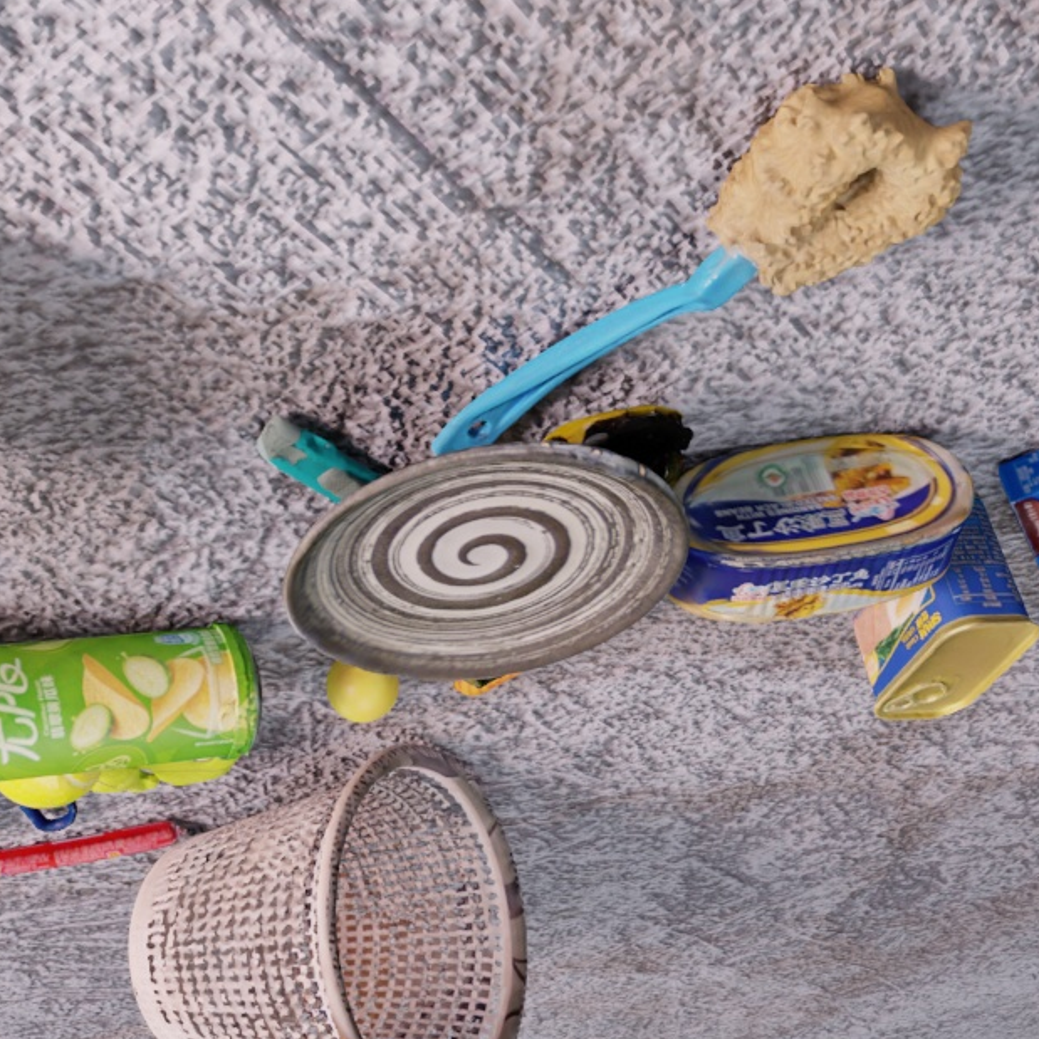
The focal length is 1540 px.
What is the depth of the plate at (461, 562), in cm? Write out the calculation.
Edge pixels: (286, 611), (684, 514)
Physical size ≈ 17.9 cm
Apparent size = √((684 - 286)² + (611 - 514)²) = 410 px
Distance = focal length · physical size / apparent size = 1540 · 17.9 / 410 = 67.2 cm
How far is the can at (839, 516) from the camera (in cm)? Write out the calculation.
Edge pixels: (689, 541), (971, 508)
Physical size ≈ 13.6 cm
Apparent size = √((971 - 689)² + (541 - 508)²) = 284 px
Distance = focal length · physical size / apparent size = 1540 · 13.6 / 284 = 73.7 cm
